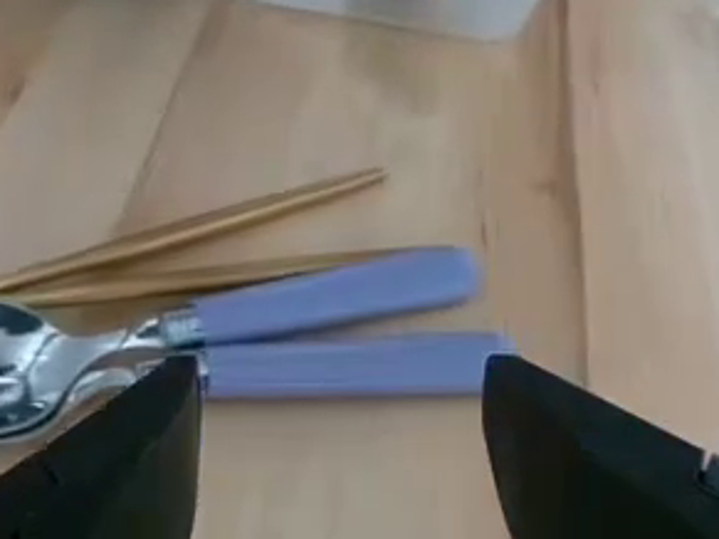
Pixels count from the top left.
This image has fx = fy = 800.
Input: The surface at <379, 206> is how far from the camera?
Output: Approx. 250 mm.
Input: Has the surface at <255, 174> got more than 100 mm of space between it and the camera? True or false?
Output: True.
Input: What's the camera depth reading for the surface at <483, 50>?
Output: Approx. 308 mm.
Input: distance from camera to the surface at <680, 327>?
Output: Approx. 246 mm.
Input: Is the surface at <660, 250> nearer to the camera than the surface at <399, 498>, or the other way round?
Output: The surface at <399, 498>.
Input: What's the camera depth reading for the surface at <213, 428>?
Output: Approx. 195 mm.
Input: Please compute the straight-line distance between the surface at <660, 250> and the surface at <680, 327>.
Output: Approx. 29 mm.
